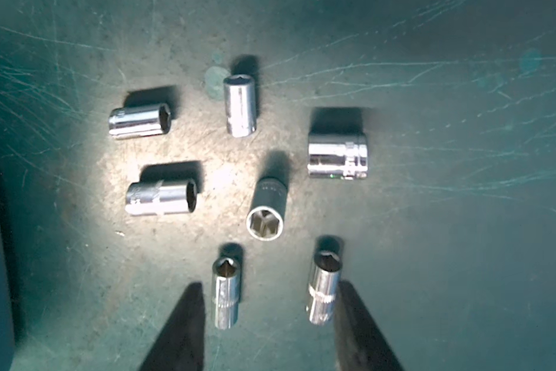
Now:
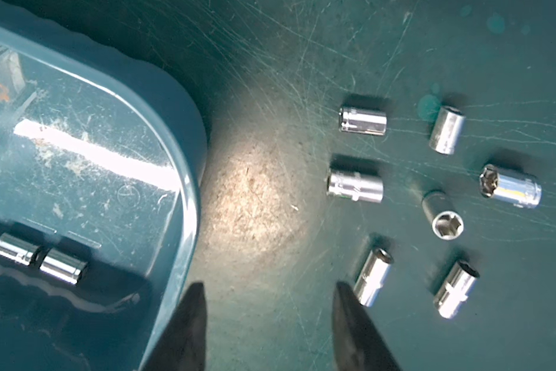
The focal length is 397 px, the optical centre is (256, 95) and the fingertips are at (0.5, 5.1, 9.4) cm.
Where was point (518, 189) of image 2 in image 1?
[338, 158]
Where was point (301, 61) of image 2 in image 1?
[57, 68]
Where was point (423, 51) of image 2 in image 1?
[186, 16]
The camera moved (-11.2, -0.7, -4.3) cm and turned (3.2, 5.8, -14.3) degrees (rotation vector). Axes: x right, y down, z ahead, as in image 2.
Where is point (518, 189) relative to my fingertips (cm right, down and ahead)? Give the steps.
Same point in image 1: (338, 158)
Lens distortion: small
With the camera's turn undone = (338, 158) rotated by (-3.2, -5.8, 14.3) degrees = (277, 193)
Disparity in x = 277 - 518 = -241 px
Pixels from centre = 277 - 256 = 21 px
Depth = (focal length * move right - pixels from centre * move ahead) / disparity = (397 * (-11.2) - 21 * (-4.3)) / (-241) = (-4446.4 - (-90.3)) / (-241) = -4356.1 / (-241) = 18.1 cm
Right of the camera: about 12.0 cm
Down from the camera: about 4.0 cm
Offset = (right, down, depth) - fingertips = (12.0, 4.0, 18.1) - (0.5, 5.1, 9.4) = (11.5, -1.1, 8.7) cm
Between the fingers? no
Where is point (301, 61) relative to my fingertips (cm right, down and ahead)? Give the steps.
Same point in image 1: (57, 68)
Lens distortion: small
With the camera's turn undone = (57, 68) rotated by (-3.2, -5.8, 14.3) degrees = (17, 33)
Disparity in x = 17 - 301 = -284 px
Pixels from centre = 17 - 256 = -239 px
Depth = (focal length * move right - pixels from centre * move ahead) / disparity = (397 * (-11.2) - (-239) * (-4.3)) / (-284) = (-4446.4 - 1027.7) / (-284) = -5474.1 / (-284) = 19.3 cm
Right of the camera: about 2.2 cm
Down from the camera: about -1.5 cm
Offset = (right, down, depth) - fingertips = (2.2, -1.5, 19.3) - (0.5, 5.1, 9.4) = (1.7, -6.6, 9.9) cm
Between the fingers? no
